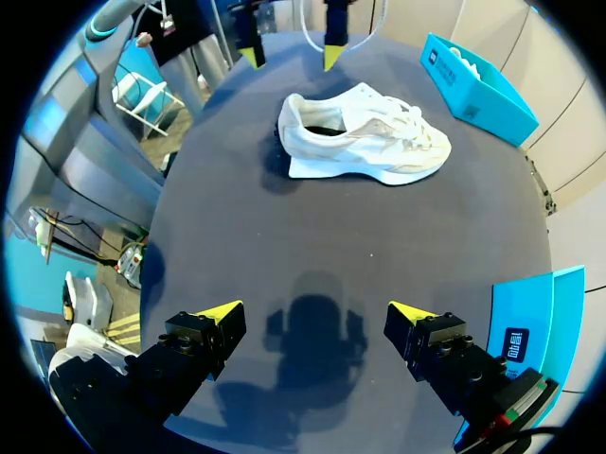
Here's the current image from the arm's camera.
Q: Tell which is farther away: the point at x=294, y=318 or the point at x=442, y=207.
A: the point at x=442, y=207
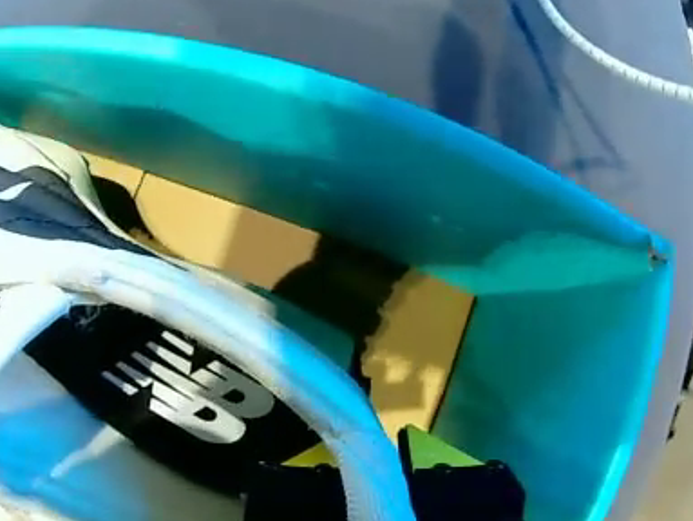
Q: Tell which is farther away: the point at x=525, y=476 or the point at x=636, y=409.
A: the point at x=525, y=476
